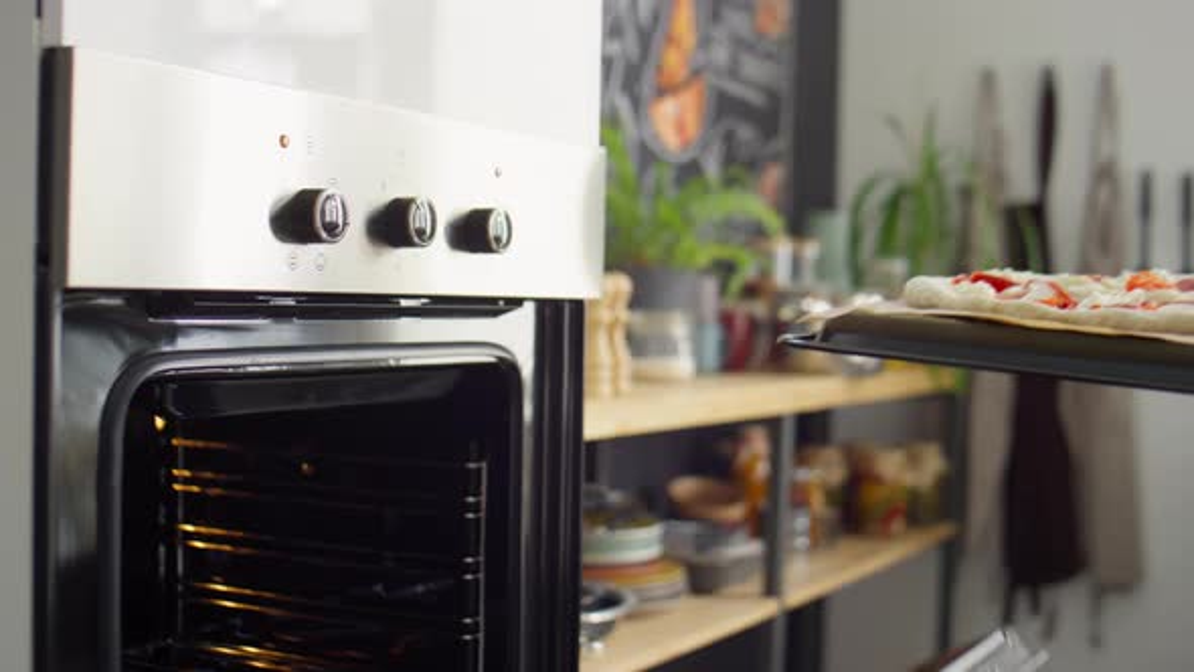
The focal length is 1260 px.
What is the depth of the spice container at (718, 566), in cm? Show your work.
Edges: (687, 574), (763, 555)
Real span ≈ 12.3 cm
Span in the image = sqrt((763 - 687)^2 + (574 - 555)^2) = 78 px
Depth = focal length * real span / span in the image = 1260 * 12.3 / 78 = 198.7 cm
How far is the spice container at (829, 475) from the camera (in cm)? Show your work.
Edges: (827, 443), (827, 503)
Real span ≈ 12.1 cm
Span in the image = 503 - 443 = 60 px
Depth = focal length * real span / span in the image = 1260 * 12.1 / 60 = 254.1 cm
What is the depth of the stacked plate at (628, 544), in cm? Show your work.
Edges: (635, 498), (635, 603)
Real span ≈ 14.8 cm
Span in the image = 603 - 498 = 105 px
Depth = focal length * real span / span in the image = 1260 * 14.8 / 105 = 177.6 cm
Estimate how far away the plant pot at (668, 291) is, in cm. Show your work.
Edges: (633, 286), (718, 295)
Real span ≈ 13.3 cm
Span in the image = sqrt((718 - 633)^2 + (295 - 286)^2) = 85 px
Depth = focal length * real span / span in the image = 1260 * 13.3 / 85 = 197.2 cm
